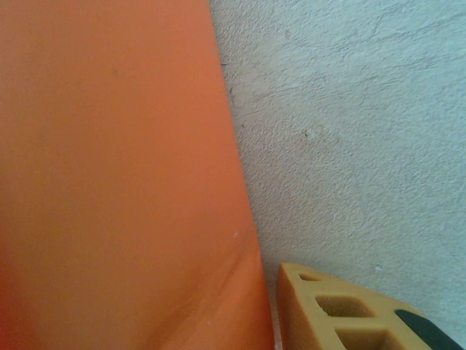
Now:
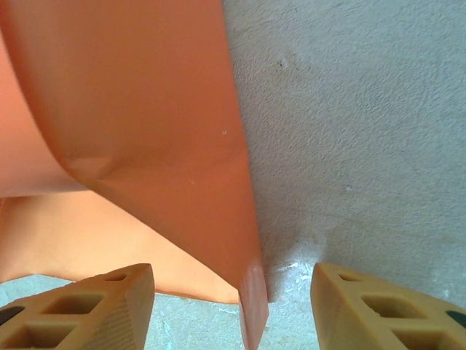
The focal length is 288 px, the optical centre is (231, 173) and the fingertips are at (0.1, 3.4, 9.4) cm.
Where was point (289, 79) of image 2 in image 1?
[315, 151]
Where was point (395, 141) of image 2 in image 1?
[431, 224]
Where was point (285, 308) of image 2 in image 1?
out of view
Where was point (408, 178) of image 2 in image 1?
[445, 263]
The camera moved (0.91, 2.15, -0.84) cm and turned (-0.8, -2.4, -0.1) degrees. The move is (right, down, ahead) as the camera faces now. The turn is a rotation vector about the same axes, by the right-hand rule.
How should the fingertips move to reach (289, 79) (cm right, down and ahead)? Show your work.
Same point in image 1: (315, 151)
Lens distortion: small
Corrected for the turn = (315, 151) rotated by (0.8, 2.4, 0.1) degrees = (328, 147)
Shift in y = 147 - 79 = 68 px
Pixels from centre = 147 - 173 = -26 px
Depth = (focal length · move down - pixels from centre · move ahead) / shift = (288 · 2.15 - (-26) · (-0.84)) / 68 = (619.2 - 21.84) / 68 = 597.36 / 68 = 8.8 cm
Right of the camera = (x - centre x) · depth / focal length = (289 - 231) · 8.8 / 288 = 1.8 cm
Down from the camera = (y - centre y) · depth / focal length = (79 - 173) · 8.8 / 288 = -2.9 cm
From the fingertips = (right, down, depth) - fingertips = (1.8, -2.9, 8.8) - (0.1, 3.4, 9.4) = (1.7, -6.3, -0.6) cm
Would closing now pinch that exact spot? no
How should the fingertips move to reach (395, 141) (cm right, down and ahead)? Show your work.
Same point in image 1: (431, 224)
Lens distortion: small
Corrected for the turn = (431, 224) rotated by (0.8, 2.4, 0.1) degrees = (449, 222)
Shift in y = 222 - 141 = 81 px
Pixels from centre = 222 - 173 = 49 px
Depth = (focal length · move down - pixels from centre · move ahead) / shift = (288 · 2.15 - 49 · (-0.84)) / 81 = (619.2 - (-41.16)) / 81 = 660.36 / 81 = 8.2 cm
Right of the camera = (x - centre x) · depth / focal length = (395 - 231) · 8.2 / 288 = 4.7 cm
Down from the camera = (y - centre y) · depth / focal length = (141 - 173) · 8.2 / 288 = -0.9 cm
From the fingertips = (right, down, depth) - fingertips = (4.7, -0.9, 8.2) - (0.1, 3.4, 9.4) = (4.6, -4.3, -1.2) cm
Would closing now pinch that exact spot? no
